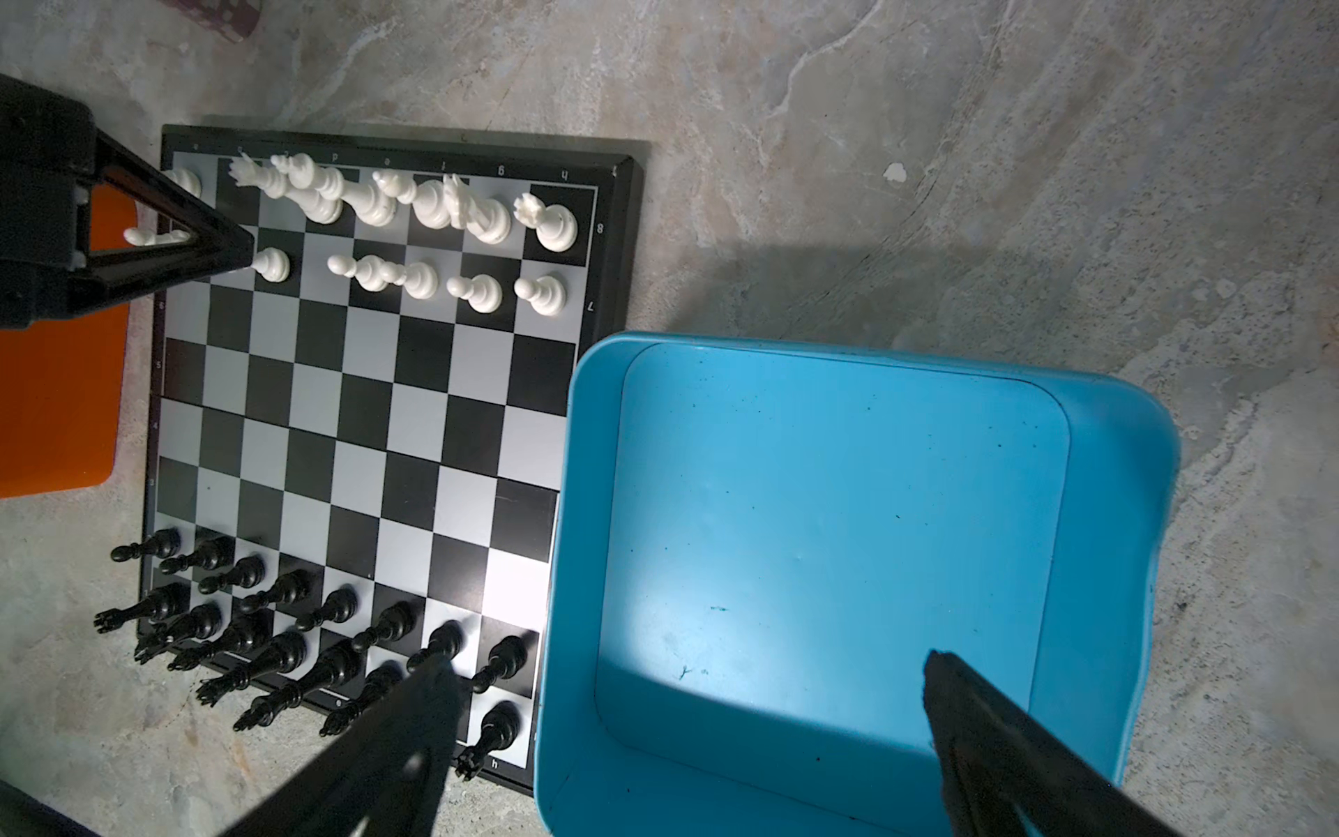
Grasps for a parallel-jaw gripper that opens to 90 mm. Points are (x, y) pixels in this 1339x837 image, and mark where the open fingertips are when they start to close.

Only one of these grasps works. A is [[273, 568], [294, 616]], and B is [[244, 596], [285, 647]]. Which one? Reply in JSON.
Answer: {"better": "A", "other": "misses"}

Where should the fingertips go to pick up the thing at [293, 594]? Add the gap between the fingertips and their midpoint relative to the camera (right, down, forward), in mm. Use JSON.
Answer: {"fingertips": [[268, 578], [303, 603]], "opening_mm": 26, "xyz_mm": [-212, 88, 246]}

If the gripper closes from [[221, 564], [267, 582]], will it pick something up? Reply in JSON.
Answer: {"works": true}

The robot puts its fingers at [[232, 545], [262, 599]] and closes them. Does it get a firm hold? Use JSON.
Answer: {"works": true}

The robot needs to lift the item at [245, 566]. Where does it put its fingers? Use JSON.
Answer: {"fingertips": [[228, 549], [262, 597]]}

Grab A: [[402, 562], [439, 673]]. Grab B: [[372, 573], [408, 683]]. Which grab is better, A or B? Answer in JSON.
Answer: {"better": "B", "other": "misses"}

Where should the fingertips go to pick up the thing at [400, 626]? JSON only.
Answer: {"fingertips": [[372, 654], [411, 594]]}

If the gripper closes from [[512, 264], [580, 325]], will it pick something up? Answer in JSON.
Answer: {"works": true}

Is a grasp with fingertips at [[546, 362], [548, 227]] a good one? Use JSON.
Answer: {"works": false, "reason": "blocked"}

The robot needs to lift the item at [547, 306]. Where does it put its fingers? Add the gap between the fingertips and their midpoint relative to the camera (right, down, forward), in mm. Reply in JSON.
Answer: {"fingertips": [[504, 282], [591, 307]], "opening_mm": 43, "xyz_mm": [-62, -48, 206]}

